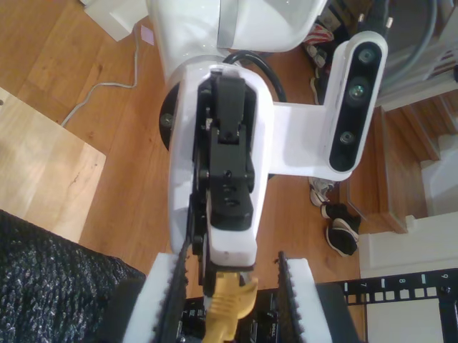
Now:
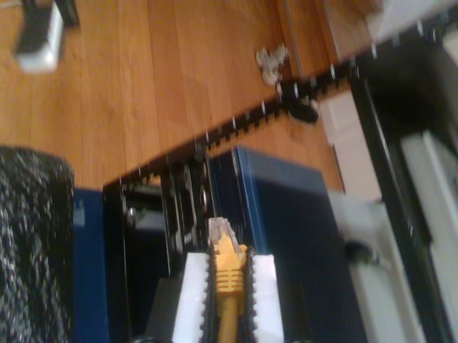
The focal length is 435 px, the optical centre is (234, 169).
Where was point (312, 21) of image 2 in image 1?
[369, 155]
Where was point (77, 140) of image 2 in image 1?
[128, 220]
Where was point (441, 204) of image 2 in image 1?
out of view
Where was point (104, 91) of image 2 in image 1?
[165, 179]
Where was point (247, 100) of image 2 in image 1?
[291, 215]
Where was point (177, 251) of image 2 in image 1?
out of view
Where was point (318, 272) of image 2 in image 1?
out of view
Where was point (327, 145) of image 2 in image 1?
[359, 278]
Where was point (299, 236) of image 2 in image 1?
out of view
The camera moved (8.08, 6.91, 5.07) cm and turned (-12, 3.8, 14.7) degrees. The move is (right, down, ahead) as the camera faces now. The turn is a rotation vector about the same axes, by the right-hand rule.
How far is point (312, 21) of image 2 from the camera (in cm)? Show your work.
Match in image 1: (369, 155)
Lens distortion: small
With the camera's turn undone = (369, 155) rotated by (12, -3.8, -14.7) degrees = (323, 33)
Parallax in y = 33 - 21 = 12 px
Pixels from centre = 33 - 169 = -136 px
Depth = (focal length × move down - pixels from centre × move ahead) / parallax = (435 × 6.91 - (-136) × 5.07) / 12 = (3005.85 - (-689.52)) / 12 = 3695.37 / 12 = 307.9 cm
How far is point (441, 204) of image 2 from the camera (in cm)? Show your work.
Match in image 1: out of view, so can't triangulate
Estimated depth ≈ 44.1 cm
